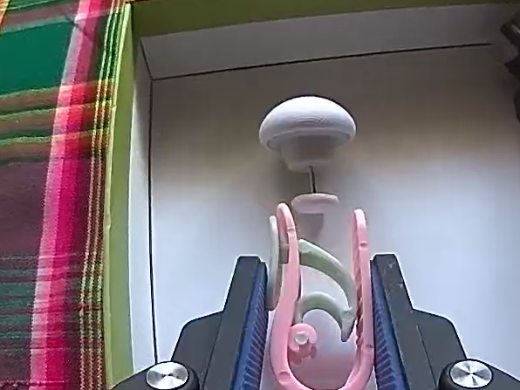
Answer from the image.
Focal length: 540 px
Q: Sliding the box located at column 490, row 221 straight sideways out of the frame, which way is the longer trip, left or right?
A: left
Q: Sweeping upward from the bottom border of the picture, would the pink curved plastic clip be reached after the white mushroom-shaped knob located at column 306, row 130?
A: no
